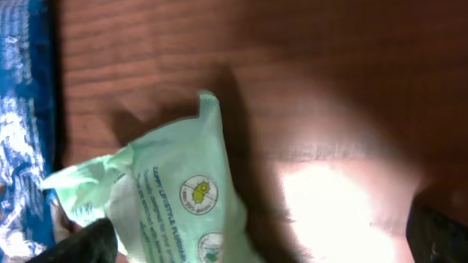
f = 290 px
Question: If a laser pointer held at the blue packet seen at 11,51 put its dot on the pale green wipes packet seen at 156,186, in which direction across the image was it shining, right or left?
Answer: Right.

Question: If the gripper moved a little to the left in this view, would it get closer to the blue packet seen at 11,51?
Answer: Yes.

